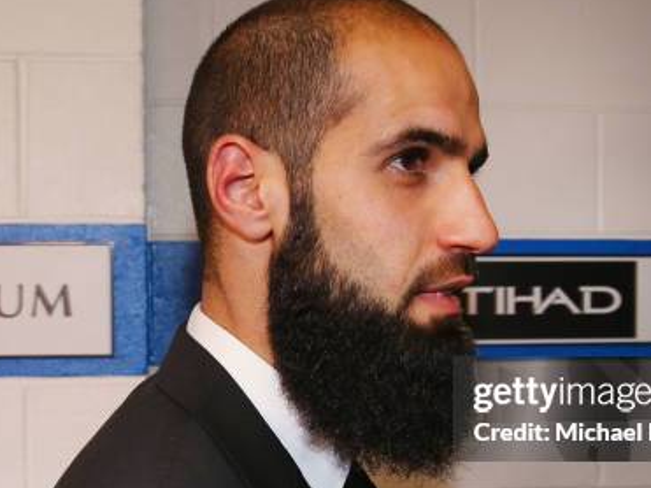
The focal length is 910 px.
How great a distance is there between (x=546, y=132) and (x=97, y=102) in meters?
0.78

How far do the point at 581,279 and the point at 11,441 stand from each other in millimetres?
999

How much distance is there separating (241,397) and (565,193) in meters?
0.97

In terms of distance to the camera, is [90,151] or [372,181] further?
[90,151]

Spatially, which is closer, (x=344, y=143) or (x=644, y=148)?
(x=344, y=143)

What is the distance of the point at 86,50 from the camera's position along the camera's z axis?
142 cm

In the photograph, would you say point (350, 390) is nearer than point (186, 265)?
Yes

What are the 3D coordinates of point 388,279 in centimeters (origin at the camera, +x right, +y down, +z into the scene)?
(6, 4, 91)

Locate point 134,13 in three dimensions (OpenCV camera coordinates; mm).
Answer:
(-294, -355, 1427)

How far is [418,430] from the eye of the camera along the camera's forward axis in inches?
39.0

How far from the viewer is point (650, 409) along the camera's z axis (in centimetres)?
163

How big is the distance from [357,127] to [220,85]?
16 cm

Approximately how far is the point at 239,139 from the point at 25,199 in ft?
2.05

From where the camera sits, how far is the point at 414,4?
160cm

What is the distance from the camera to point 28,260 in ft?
4.66

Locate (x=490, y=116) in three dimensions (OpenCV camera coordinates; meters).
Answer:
(0.29, -0.23, 1.62)

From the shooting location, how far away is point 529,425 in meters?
1.64

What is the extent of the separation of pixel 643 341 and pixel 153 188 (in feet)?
2.99

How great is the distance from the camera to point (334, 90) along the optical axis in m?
0.90

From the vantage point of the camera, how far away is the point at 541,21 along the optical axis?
1631 millimetres

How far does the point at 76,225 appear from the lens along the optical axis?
1.43 meters
